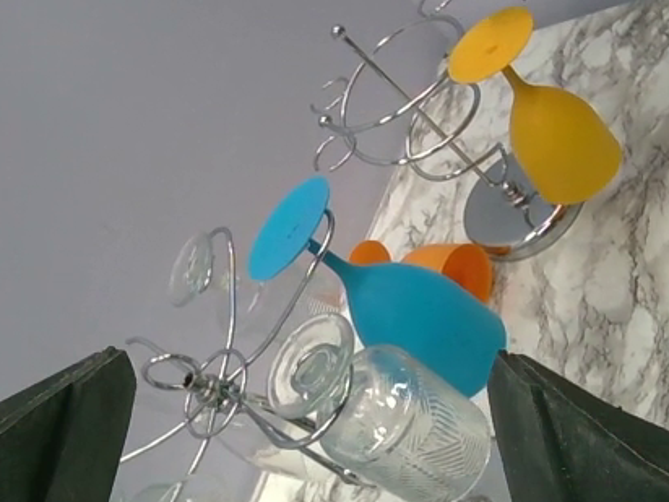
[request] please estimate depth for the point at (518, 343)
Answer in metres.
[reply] It's 0.643 metres away.
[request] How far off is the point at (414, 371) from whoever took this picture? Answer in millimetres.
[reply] Approximately 321 millimetres.
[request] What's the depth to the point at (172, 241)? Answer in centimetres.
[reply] Somewhere near 74.4 centimetres.
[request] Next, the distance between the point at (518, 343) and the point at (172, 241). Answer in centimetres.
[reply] They're about 40.3 centimetres apart.
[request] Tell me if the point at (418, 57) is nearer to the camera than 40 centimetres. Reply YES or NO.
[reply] NO
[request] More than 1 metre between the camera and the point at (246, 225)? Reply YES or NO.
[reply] NO
